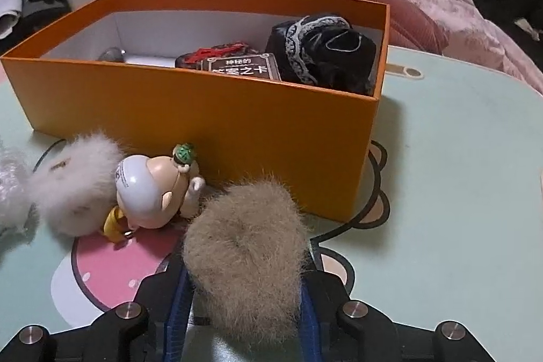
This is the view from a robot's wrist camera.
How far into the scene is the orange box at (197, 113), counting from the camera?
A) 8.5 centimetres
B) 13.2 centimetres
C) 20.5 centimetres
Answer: B
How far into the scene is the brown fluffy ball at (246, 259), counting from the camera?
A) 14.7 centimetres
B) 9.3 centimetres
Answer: B
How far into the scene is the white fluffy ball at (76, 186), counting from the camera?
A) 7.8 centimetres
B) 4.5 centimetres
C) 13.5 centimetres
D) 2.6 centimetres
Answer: C
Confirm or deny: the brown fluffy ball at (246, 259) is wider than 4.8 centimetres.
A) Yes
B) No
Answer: B
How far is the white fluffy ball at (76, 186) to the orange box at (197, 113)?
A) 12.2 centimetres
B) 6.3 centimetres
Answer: B
